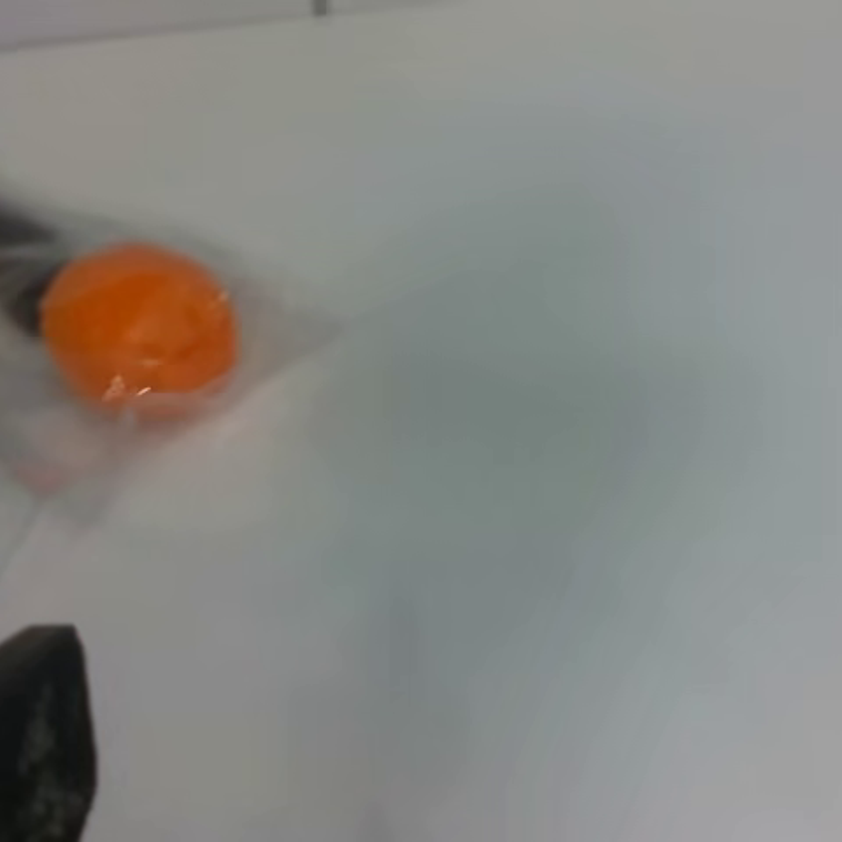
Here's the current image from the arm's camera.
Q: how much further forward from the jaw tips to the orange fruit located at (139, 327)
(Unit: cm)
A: 31 centimeters.
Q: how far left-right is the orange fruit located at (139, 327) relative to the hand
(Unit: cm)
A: Left 13 centimeters.
